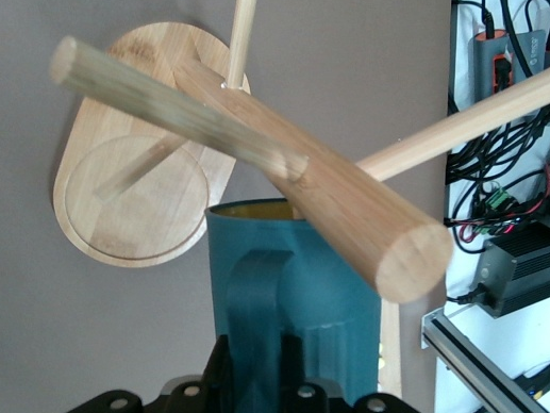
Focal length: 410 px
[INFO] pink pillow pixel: no pink pillow in this image
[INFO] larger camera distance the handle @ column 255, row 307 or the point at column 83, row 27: point at column 83, row 27
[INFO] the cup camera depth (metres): 0.160
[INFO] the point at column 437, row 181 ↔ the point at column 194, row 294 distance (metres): 0.321
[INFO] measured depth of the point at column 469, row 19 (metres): 0.432
